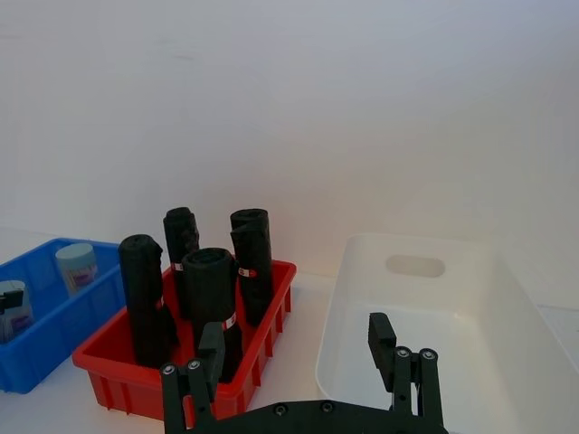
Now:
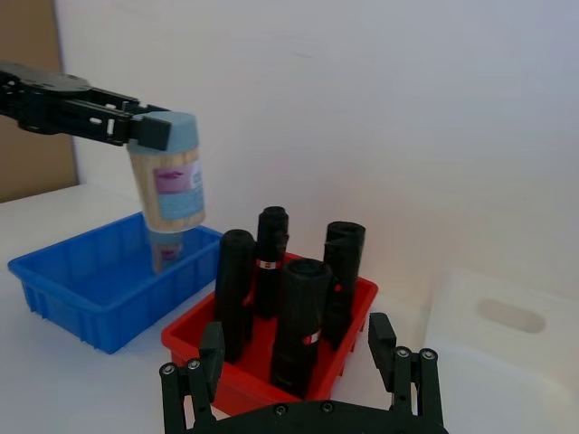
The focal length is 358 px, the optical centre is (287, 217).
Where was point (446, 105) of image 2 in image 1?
[324, 85]
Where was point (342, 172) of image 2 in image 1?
[246, 164]
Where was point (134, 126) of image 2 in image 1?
moved
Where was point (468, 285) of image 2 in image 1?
[374, 246]
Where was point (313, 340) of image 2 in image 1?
[228, 326]
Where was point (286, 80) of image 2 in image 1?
[174, 84]
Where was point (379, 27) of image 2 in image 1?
[249, 21]
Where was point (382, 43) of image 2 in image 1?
[255, 36]
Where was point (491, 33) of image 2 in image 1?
[347, 14]
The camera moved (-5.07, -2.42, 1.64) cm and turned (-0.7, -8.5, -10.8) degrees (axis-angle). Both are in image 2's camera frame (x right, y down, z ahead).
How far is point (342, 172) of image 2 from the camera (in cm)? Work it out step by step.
Match in image 1: (246, 164)
Lens distortion: small
With the camera's turn undone = (246, 164) rotated by (0.7, 8.5, 10.8) degrees = (310, 158)
Disparity in x = 310 - 342 = -32 px
Pixels from centre = 310 - 287 = 23 px
Depth = (focal length × move right - pixels from centre × move ahead) / disparity = (358 × (-5.07) - 23 × 1.64) / (-32) = (-1815.06 - 37.72) / (-32) = -1852.78 / (-32) = 57.9 cm
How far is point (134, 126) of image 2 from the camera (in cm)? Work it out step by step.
Match in image 1: it moved, so can't triangulate
Estimated depth ≈ 21.6 cm
